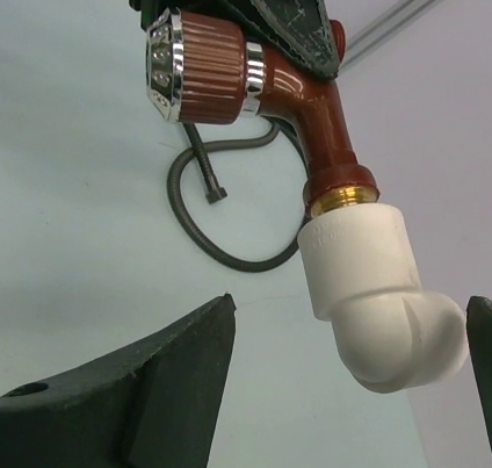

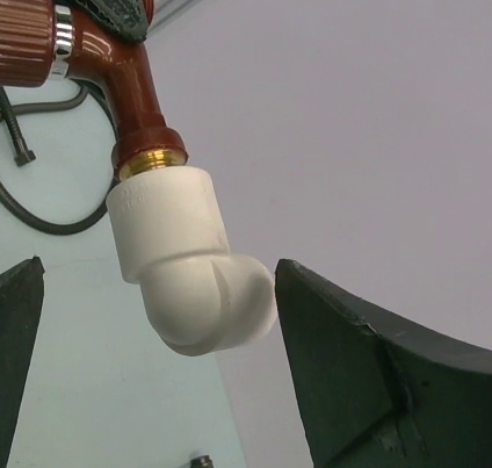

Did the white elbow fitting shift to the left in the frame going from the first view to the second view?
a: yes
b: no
a
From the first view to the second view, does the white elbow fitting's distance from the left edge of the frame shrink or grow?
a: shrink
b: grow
a
